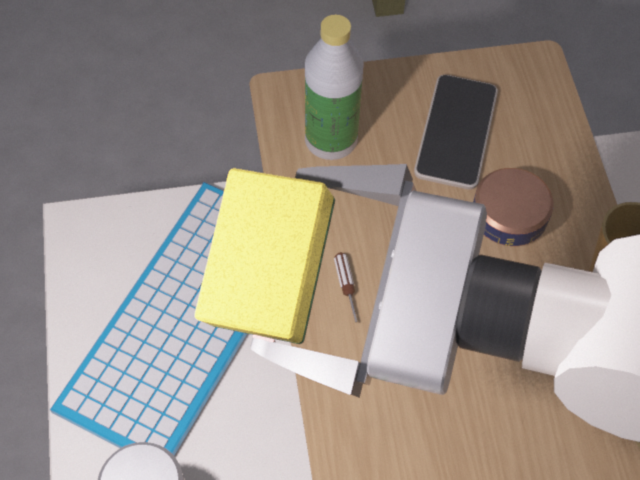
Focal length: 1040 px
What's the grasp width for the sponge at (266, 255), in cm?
7.3 centimetres
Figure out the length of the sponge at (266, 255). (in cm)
10.6 centimetres
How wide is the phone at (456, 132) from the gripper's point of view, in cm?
7.2 centimetres
